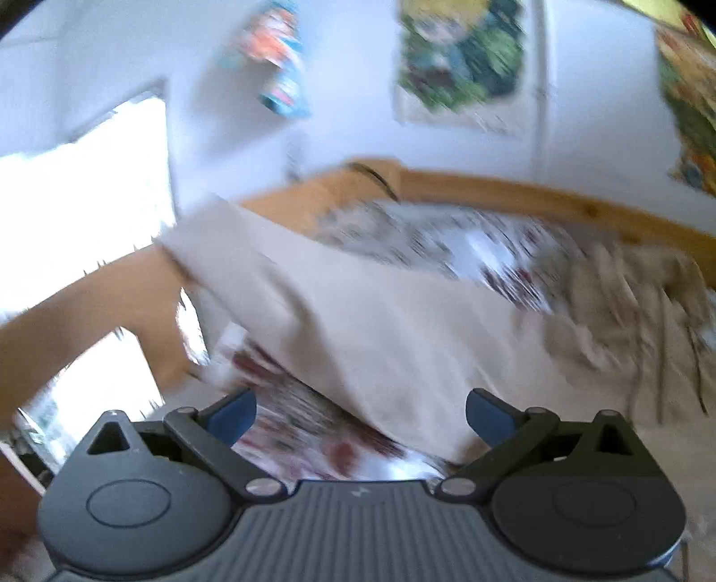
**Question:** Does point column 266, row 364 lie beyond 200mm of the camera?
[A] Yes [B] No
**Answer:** A

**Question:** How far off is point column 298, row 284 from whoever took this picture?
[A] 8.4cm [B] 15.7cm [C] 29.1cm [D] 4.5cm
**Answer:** C

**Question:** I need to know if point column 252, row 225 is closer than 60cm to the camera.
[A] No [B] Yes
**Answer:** B

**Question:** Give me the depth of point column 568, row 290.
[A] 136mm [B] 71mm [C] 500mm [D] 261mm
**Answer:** C

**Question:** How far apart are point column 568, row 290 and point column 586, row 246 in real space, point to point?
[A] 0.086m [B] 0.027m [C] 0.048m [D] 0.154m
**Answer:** D

